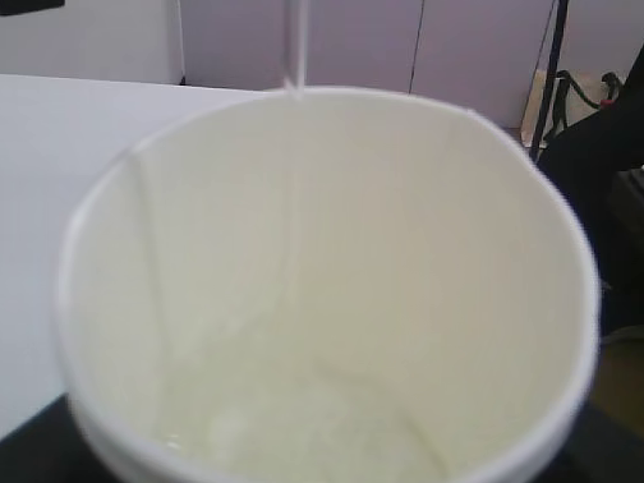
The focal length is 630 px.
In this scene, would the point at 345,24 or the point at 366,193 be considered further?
the point at 345,24

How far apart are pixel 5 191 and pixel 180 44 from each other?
1.30m

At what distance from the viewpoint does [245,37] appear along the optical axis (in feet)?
5.28

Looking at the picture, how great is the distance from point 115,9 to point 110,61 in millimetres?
101

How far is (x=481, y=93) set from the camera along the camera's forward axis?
1684 mm

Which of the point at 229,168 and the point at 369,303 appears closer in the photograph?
the point at 229,168

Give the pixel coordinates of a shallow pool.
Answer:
(304, 436)

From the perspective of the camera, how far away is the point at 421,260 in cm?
12.9

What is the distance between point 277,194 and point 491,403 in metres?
0.06

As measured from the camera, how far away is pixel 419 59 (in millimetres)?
1626

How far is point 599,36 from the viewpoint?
62.97 inches

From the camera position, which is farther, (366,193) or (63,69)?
(63,69)

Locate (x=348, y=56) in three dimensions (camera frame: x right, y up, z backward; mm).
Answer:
(68, 482, -1624)

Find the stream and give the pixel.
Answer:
(298, 14)

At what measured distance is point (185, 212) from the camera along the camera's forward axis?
0.11 m

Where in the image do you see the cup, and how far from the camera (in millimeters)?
[331, 311], 144 millimeters

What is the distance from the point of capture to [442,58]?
1626 mm

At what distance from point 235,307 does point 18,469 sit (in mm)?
62

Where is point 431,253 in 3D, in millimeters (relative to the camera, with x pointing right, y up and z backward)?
(22, -2, -127)

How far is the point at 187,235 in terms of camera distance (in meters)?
0.12
